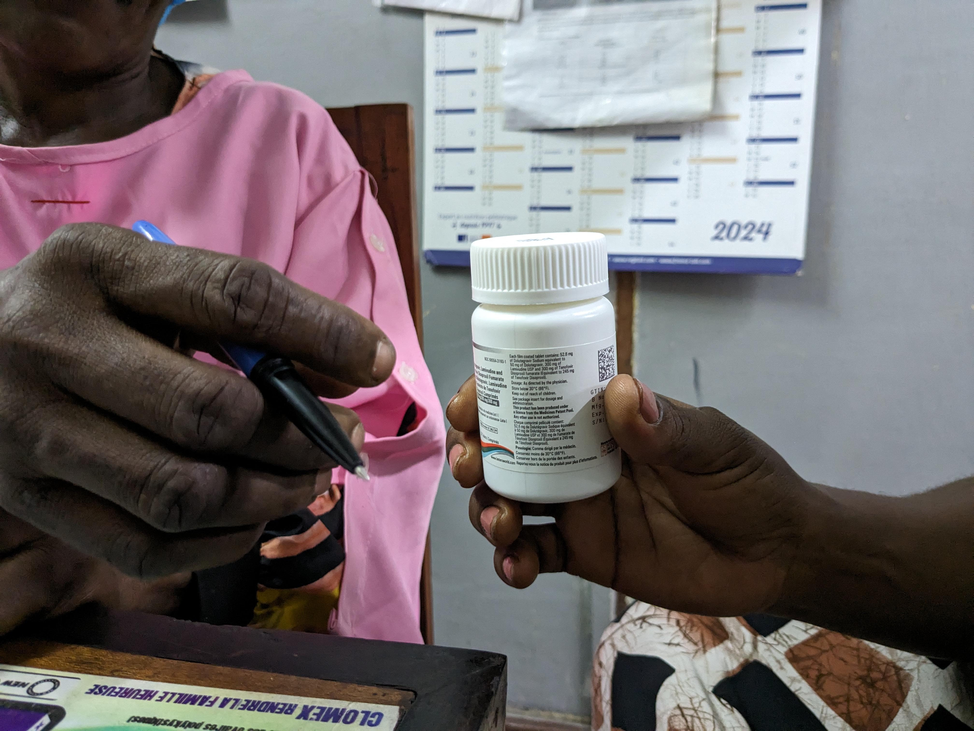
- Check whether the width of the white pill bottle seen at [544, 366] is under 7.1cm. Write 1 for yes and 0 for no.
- 1
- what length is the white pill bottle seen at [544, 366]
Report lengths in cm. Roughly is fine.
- about 9cm
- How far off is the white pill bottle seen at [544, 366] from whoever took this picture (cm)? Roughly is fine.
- about 25cm
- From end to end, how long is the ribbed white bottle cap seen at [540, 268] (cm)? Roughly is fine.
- about 5cm
